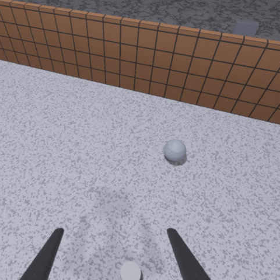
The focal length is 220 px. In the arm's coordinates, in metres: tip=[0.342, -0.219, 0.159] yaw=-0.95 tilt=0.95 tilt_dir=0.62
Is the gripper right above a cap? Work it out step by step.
Cap: at (130, 271)
Spot straight below the gripper: (115, 278)
Offset right in the picture ≈ 0.019 m
Offset up in the picture ≈ 0.004 m
Picture right, in the arm's axes = (cos(yaw), sin(yaw)) = (cos(-0.95), sin(-0.95)) = (0.582, -0.813)
Picture up, in the arm's axes = (-sin(yaw), cos(yaw)) = (0.813, 0.582)
Move = offset right × picture right + offset up × picture up = 0.019 × (0.582, -0.813) + 0.004 × (0.813, 0.582) = (0.014, -0.013) m
Goal = tip + move = (0.342, -0.219) + (0.014, -0.013) = (0.356, -0.232) m
Distance to move = √(0.014² + (-0.013)²) = 0.019 m
Lined up (within 0.02 m)? 0.019 < 0.02, so yes
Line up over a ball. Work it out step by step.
Ball: at (174, 150)
Spot straight below the gripper: (115, 278)
Offset right in the picture ≈ 0.101 m
Offset up in the picture ≈ 0.183 m
Picture right, in the arm's axes = (cos(yaw), sin(yaw)) = (cos(-0.95), sin(-0.95)) = (0.582, -0.813)
Picture up, in the arm's axes = (-sin(yaw), cos(yaw)) = (0.813, 0.582)
Move = offset right × picture right + offset up × picture up = 0.101 × (0.582, -0.813) + 0.183 × (0.813, 0.582) = (0.208, 0.024) m
Goal = tip + move = (0.342, -0.219) + (0.208, 0.024) = (0.550, -0.195) m
Distance to move = √(0.208² + 0.024²) = 0.209 m
Lined up to begin with (within 0.02 m)? 0.209 ≥ 0.02, so no
